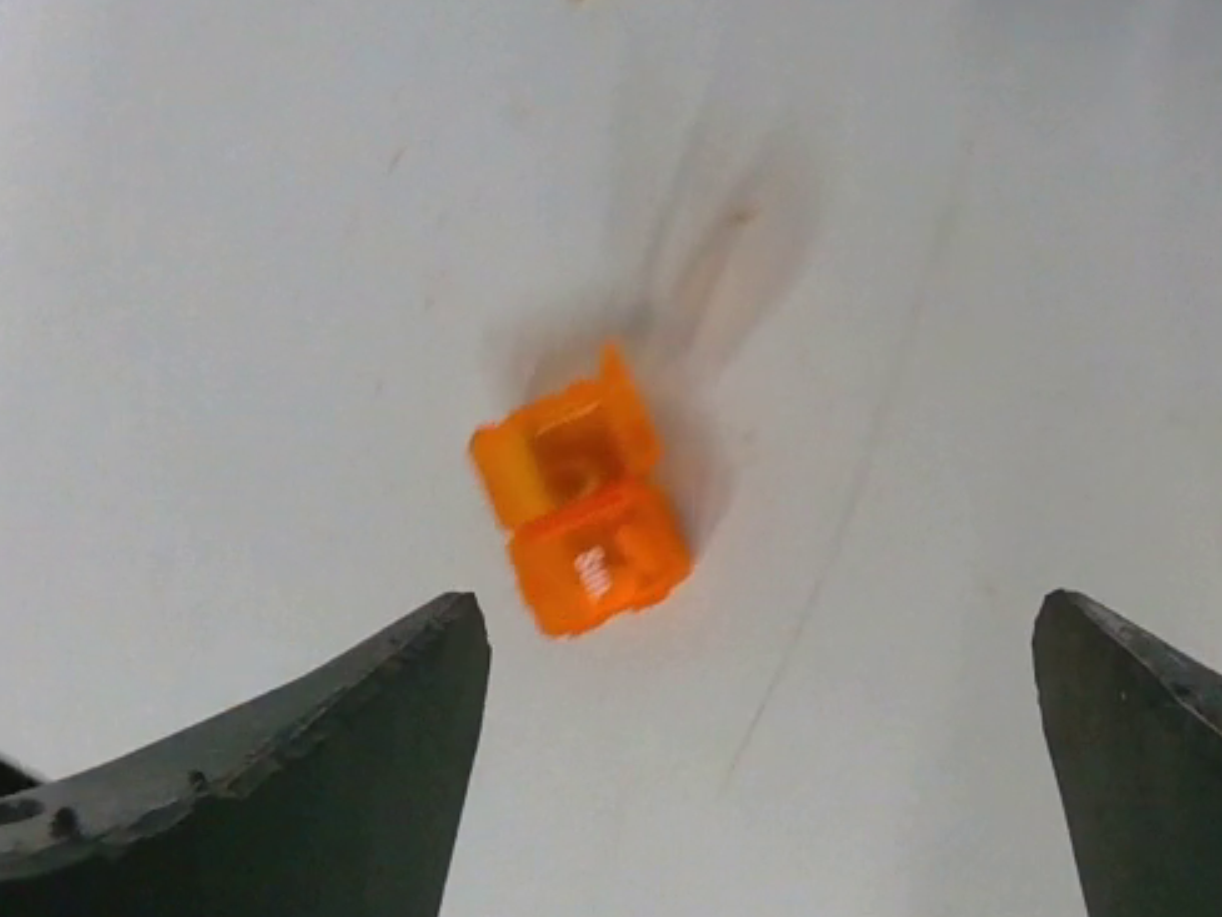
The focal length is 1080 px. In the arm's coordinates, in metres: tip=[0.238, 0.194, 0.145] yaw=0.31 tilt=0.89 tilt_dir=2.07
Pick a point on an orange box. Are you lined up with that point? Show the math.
Orange box: pixel (566, 458)
Spot straight below the gripper: (875, 548)
Offset right in the picture ≈ -0.076 m
Offset up in the picture ≈ 0.023 m
Picture right, in the arm's axes = (cos(yaw), sin(yaw)) = (cos(0.31), sin(0.31)) = (0.952, 0.305)
Picture up, in the arm's axes = (-sin(yaw), cos(yaw)) = (-0.305, 0.952)
Move = offset right × picture right + offset up × picture up = -0.076 × (0.952, 0.305) + 0.023 × (-0.305, 0.952) = (-0.079, -0.001) m
New position = tip + move = (0.238, 0.194) + (-0.079, -0.001) = (0.159, 0.193) m
Distance to move = √((-0.079)² + (-0.001)²) = 0.079 m
Lined up (within 0.02 m)? 0.079 ≥ 0.02, so no
